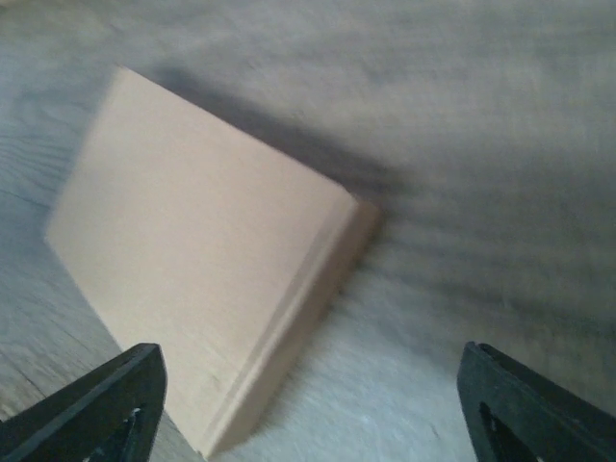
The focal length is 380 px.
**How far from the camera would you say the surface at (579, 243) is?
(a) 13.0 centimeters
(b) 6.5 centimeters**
a

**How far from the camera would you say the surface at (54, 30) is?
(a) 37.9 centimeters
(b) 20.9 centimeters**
a

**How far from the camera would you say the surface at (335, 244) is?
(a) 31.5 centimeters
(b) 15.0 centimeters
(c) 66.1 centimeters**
b

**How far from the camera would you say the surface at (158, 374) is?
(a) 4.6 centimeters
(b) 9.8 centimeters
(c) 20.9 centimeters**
b

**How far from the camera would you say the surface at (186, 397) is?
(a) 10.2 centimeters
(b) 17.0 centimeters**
b

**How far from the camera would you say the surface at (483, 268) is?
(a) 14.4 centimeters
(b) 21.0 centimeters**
a

